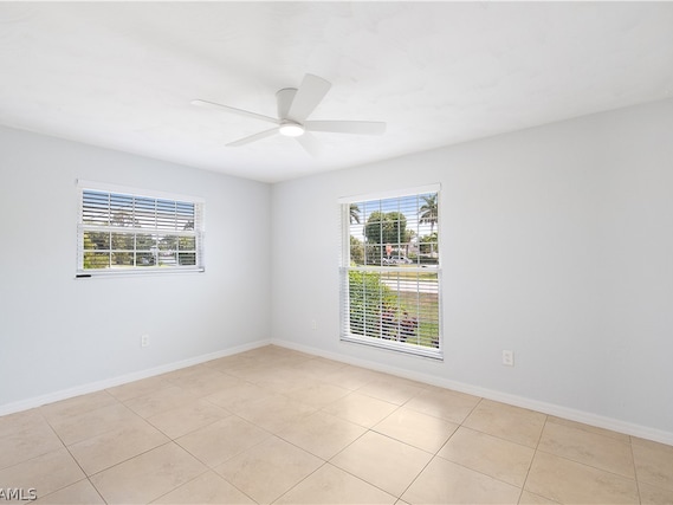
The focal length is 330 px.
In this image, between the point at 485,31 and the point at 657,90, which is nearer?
the point at 485,31

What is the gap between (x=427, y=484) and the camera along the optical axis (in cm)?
193

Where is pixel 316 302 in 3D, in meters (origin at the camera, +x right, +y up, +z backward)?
(-0.27, -0.66, -4.45)

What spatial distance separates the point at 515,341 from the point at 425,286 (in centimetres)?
97

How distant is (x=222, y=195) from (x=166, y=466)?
3132mm

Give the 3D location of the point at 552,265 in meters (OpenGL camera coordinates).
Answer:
(1.78, -0.11, -2.78)

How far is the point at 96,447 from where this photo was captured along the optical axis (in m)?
2.26

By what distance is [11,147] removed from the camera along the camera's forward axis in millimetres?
2763

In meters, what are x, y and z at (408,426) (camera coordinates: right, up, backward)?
(0.55, -1.34, -2.58)

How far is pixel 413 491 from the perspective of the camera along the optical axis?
1866 mm

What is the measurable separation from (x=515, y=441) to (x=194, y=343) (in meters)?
3.44

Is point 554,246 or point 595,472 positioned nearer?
point 595,472

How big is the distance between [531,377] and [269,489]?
7.48 feet

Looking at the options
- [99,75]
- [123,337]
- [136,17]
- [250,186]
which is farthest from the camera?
[250,186]

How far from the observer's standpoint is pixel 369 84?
2142 mm

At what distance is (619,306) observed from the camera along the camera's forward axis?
2.51m

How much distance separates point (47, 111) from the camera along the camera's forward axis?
2.48m

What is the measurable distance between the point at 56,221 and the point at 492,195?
399cm

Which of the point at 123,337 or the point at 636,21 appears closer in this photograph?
the point at 636,21

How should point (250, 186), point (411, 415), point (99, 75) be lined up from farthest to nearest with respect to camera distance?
point (250, 186)
point (411, 415)
point (99, 75)

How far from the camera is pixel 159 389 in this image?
326 centimetres

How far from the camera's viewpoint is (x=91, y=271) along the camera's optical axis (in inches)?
127

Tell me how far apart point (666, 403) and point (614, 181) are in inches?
62.9
